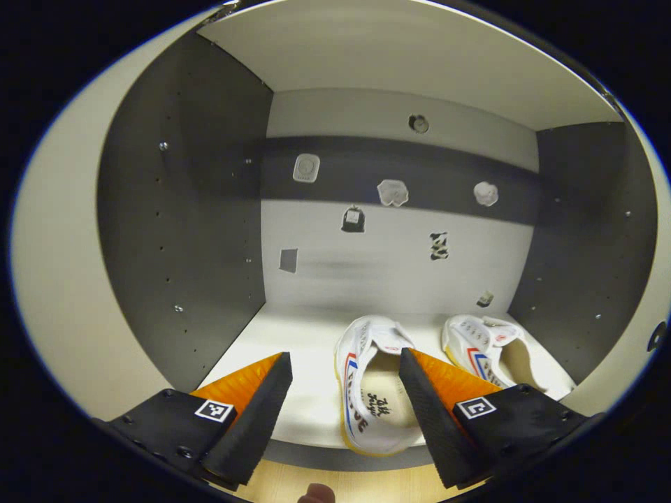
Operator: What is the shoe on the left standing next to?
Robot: It is next to another shoe, which is on its right.
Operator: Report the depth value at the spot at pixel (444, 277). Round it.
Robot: about 36 cm
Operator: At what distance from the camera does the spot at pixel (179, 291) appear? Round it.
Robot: about 17 cm
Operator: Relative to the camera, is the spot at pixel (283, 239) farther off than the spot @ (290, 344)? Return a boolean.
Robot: true
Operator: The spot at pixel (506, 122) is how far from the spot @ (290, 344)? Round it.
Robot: about 58 cm
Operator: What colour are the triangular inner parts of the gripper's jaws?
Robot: Orange
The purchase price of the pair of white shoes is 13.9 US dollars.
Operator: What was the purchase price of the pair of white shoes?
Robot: The pair of white shoes cost 13.9 US dollars.
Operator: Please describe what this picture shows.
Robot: A wide-angle view from a gripper shows a pair of white shoes with red and blue stripes inside an open compartment with dark side walls and small patches on the back.
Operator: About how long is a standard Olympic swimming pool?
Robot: 50 metres
